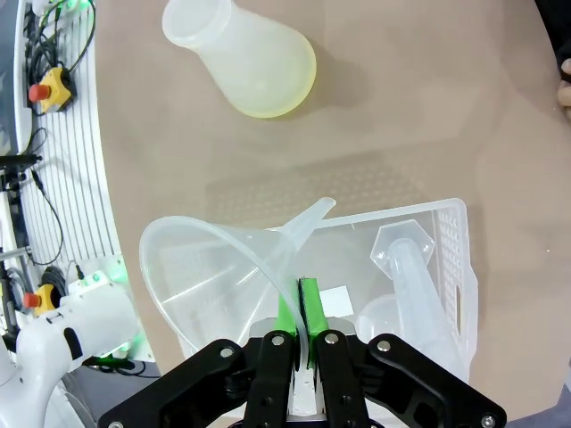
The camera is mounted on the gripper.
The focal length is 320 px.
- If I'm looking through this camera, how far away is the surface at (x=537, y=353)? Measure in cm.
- about 29.2cm
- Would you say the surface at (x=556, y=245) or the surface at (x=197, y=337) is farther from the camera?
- the surface at (x=556, y=245)
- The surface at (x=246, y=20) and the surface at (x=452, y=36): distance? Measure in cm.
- about 22.1cm
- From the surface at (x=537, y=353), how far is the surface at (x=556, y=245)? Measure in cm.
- about 14.0cm
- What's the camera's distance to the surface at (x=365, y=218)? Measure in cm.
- about 32.1cm
